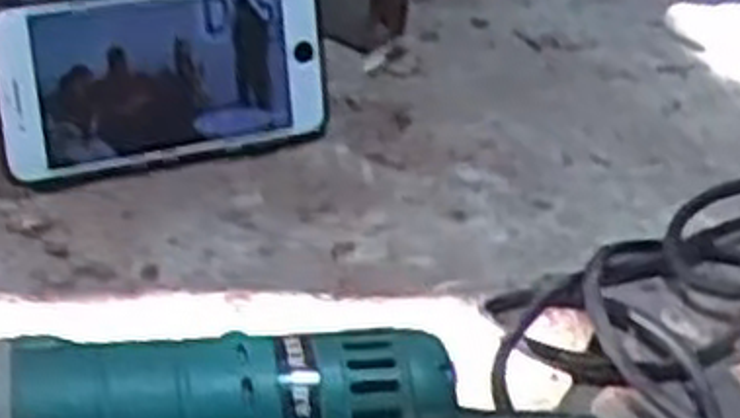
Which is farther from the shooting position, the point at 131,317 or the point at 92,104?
the point at 92,104

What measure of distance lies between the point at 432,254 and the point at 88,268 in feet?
0.48

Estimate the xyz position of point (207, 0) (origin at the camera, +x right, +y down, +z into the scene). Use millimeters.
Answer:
(-74, -95, 653)

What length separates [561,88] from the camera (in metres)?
0.77

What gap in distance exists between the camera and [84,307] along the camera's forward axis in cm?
56.5

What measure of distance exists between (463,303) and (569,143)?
15.5 cm

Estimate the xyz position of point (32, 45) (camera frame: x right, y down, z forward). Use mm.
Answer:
(-147, -71, 619)

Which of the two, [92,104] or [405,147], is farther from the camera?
[405,147]

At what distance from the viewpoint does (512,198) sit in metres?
0.66

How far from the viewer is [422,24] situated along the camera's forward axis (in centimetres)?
81.5

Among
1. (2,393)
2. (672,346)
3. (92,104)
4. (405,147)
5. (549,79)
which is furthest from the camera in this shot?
(549,79)

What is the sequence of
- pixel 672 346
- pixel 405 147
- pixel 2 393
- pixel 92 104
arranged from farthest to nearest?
1. pixel 405 147
2. pixel 92 104
3. pixel 672 346
4. pixel 2 393

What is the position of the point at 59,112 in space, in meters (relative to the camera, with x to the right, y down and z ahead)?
(-0.138, -0.043, 0.632)

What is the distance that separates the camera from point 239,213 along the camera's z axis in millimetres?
628

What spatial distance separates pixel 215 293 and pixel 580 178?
0.663ft

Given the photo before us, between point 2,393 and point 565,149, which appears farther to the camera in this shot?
point 565,149

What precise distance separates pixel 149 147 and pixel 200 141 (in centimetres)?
2.4

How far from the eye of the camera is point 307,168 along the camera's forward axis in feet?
2.18

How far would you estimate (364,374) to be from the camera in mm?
449

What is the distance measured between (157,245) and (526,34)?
1.008ft

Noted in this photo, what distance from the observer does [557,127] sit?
72.6cm

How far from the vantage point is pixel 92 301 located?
56.6 centimetres

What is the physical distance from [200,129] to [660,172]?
22.5 cm
